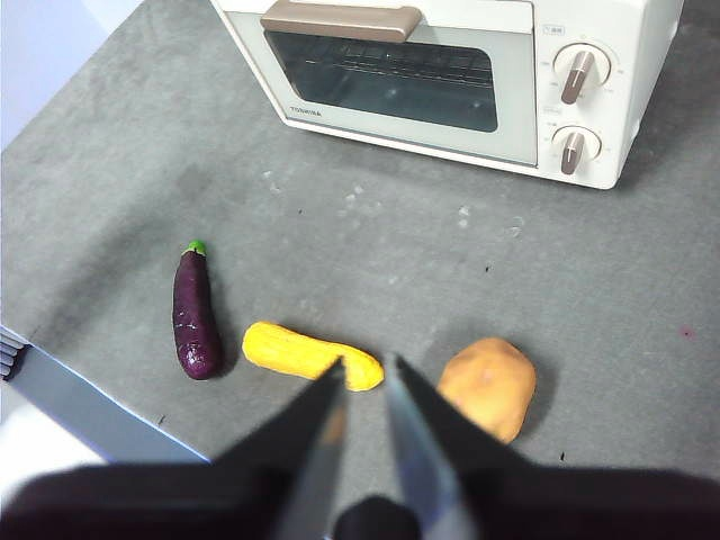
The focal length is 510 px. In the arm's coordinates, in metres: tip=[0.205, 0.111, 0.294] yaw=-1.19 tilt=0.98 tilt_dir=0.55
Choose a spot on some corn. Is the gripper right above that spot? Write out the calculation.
Corn: at (298, 352)
Spot straight below the gripper: (459, 520)
Error right in the image ≈ -0.121 m
Error up in the image ≈ 0.125 m
Image right, in the arm's axes = (cos(yaw), sin(yaw)) = (cos(-1.19), sin(-1.19)) = (0.372, -0.928)
Image up, in the arm's axes = (-sin(yaw), cos(yaw)) = (0.928, 0.372)
Move = error right × image right + error up × image up = -0.121 × (0.372, -0.928) + 0.125 × (0.928, 0.372) = (0.071, 0.159) m
Goal = tip + move = (0.205, 0.111) + (0.071, 0.159) = (0.276, 0.270) m
Distance to move = √(0.071² + 0.159²) = 0.174 m
Lined up (within 0.02 m)? 0.174 ≥ 0.02, so no
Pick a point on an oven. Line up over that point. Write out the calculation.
Oven: at (473, 79)
Spot straight below the gripper: (459, 520)
Error right in the image ≈ 0.049 m
Error up in the image ≈ 0.295 m
Image right, in the arm's axes = (cos(yaw), sin(yaw)) = (cos(-1.19), sin(-1.19)) = (0.372, -0.928)
Image up, in the arm's axes = (-sin(yaw), cos(yaw)) = (0.928, 0.372)
Move = error right × image right + error up × image up = 0.049 × (0.372, -0.928) + 0.295 × (0.928, 0.372) = (0.292, 0.064) m
Goal = tip + move = (0.205, 0.111) + (0.292, 0.064) = (0.497, 0.175) m
Distance to move = √(0.292² + 0.064²) = 0.299 m
Already lined up (within 0.02 m)? 0.299 ≥ 0.02, so no
